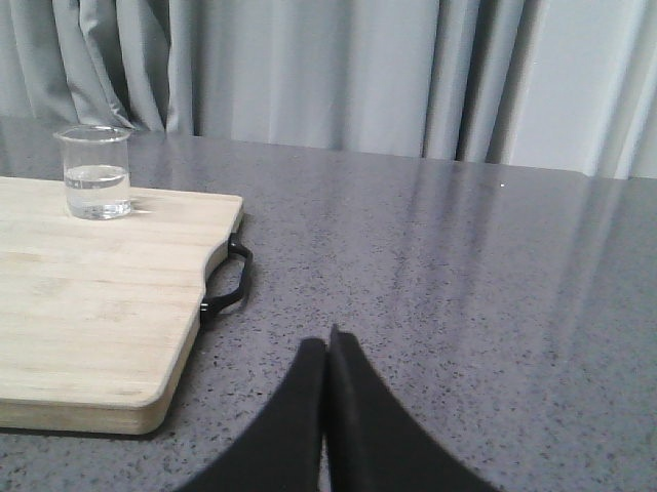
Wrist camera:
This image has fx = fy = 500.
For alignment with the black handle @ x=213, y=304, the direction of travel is left.
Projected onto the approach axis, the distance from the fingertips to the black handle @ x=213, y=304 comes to 16 centimetres.
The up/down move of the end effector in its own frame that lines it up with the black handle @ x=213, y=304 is 7 centimetres down.
